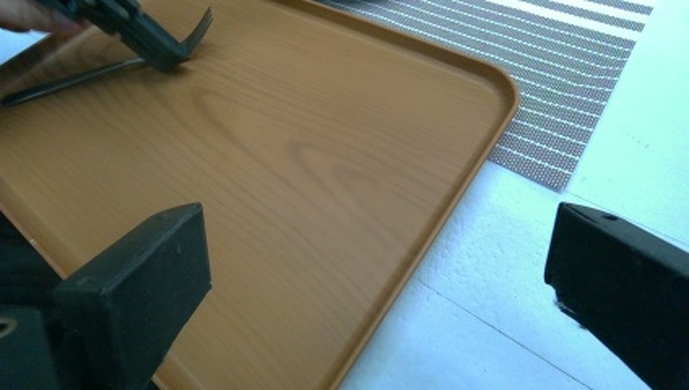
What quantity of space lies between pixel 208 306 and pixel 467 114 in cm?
19.4

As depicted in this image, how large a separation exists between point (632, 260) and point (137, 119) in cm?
29.6

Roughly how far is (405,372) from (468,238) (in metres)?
0.077

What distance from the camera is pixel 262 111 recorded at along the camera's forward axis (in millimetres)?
253

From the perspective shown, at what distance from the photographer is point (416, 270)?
18.7cm

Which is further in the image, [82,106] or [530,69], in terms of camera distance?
[82,106]

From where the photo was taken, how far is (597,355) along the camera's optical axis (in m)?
0.160

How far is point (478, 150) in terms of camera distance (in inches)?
8.56

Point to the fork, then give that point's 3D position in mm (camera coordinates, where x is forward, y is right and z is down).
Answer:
[104,69], at (295, -201, -106)

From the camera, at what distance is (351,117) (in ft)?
0.791

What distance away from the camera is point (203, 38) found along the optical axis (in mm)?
305

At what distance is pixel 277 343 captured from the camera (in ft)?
0.565

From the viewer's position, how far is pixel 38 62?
0.311m

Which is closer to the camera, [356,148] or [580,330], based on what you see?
[580,330]

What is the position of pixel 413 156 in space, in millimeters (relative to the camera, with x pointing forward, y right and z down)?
(220, 43, -23)

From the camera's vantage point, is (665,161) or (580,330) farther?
(665,161)

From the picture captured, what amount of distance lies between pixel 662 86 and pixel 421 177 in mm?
176

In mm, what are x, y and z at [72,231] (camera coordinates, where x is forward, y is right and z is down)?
(219, -170, 23)
